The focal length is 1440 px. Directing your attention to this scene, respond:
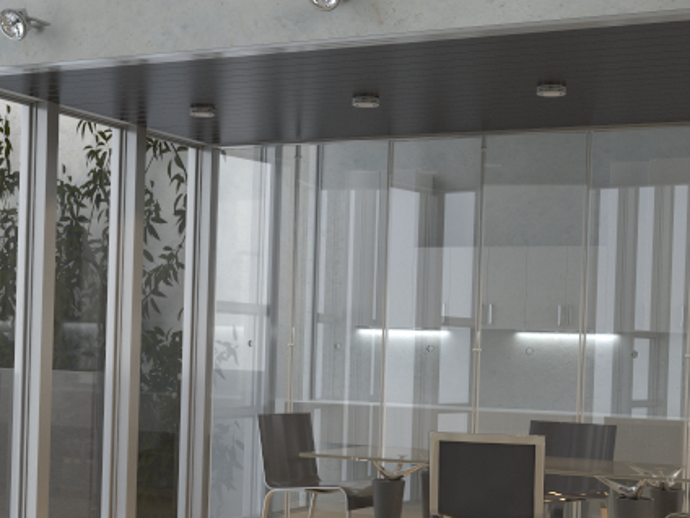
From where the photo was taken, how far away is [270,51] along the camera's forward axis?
22.5ft

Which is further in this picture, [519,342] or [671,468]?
[519,342]

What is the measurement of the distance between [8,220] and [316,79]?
81.5 inches

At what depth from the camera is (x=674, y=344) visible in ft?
28.1

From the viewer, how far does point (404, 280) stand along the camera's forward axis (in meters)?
9.43

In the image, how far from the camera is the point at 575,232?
29.4 feet

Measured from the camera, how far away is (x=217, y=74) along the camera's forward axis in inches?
296

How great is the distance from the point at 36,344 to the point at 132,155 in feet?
5.03

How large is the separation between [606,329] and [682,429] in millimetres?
758

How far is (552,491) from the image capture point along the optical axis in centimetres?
822

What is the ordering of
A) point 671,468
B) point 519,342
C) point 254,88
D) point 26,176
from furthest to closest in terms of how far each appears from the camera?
1. point 519,342
2. point 26,176
3. point 254,88
4. point 671,468

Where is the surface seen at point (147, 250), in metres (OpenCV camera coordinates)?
(-1.32, -0.06, 9.60)

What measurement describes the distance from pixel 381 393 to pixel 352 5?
3.50 metres

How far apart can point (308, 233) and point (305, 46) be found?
3.10 meters

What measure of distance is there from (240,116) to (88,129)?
3.21 feet

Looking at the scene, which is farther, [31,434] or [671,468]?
[31,434]

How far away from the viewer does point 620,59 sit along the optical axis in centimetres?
691

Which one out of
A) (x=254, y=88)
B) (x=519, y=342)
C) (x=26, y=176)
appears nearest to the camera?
(x=254, y=88)

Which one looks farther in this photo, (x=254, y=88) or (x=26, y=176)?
(x=26, y=176)

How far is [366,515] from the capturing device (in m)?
9.43

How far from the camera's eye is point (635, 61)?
694 centimetres

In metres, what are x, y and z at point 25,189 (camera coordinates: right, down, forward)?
(-1.88, -0.40, 8.47)

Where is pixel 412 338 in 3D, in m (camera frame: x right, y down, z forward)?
(0.44, 0.51, 9.37)
